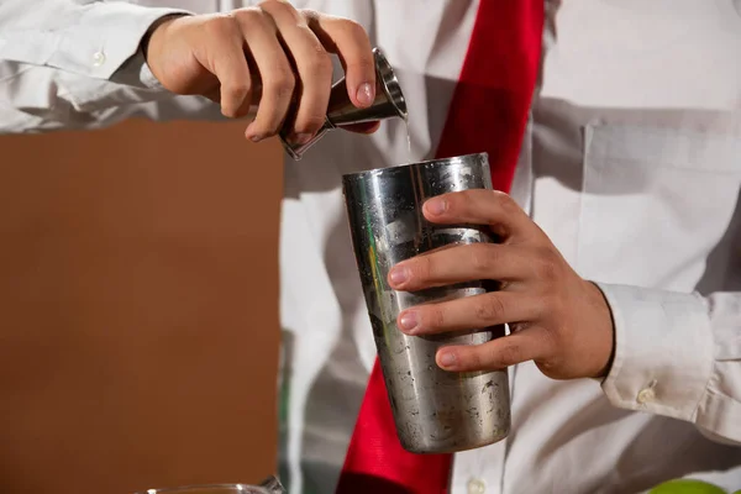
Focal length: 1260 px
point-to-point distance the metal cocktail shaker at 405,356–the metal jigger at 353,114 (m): 0.16
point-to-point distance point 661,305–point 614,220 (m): 0.17
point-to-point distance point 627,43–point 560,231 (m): 0.16
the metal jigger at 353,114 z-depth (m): 0.79
